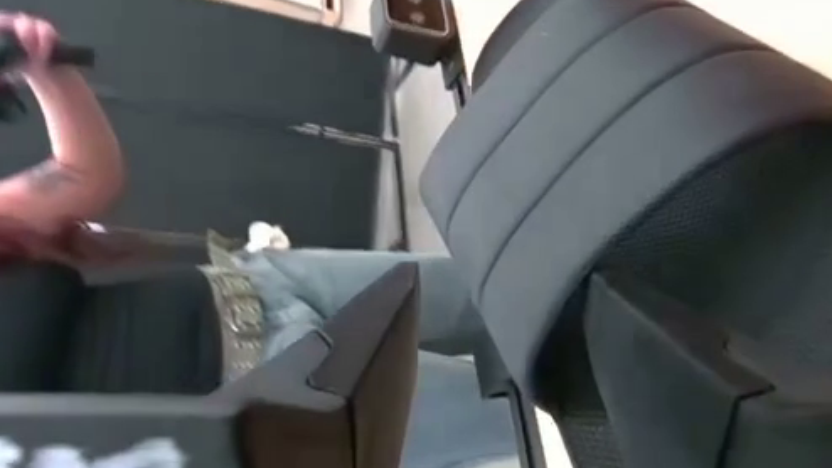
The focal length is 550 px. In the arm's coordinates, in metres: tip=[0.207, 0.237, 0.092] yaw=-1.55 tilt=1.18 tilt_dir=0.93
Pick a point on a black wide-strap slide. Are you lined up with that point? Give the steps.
Black wide-strap slide: pixel (711, 231)
Going straight down, the gripper lands at: (534, 283)
Error right in the image ~ 0.013 m
Error up in the image ~ 0.012 m
Image right, in the arm's axes = (cos(yaw), sin(yaw)) = (cos(-1.55), sin(-1.55)) = (0.021, -1.000)
Image up, in the arm's axes = (-sin(yaw), cos(yaw)) = (1.000, 0.021)
Move = error right * image right + error up * image up = 0.013 * (0.021, -1.000) + 0.012 * (1.000, 0.021) = (0.012, -0.013) m
New position = tip + move = (0.207, 0.237) + (0.012, -0.013) = (0.219, 0.224) m
Distance to move = sqrt(0.012**2 + (-0.013)**2) = 0.018 m
Lined up (within 0.02 m)? 0.018 < 0.02, so yes
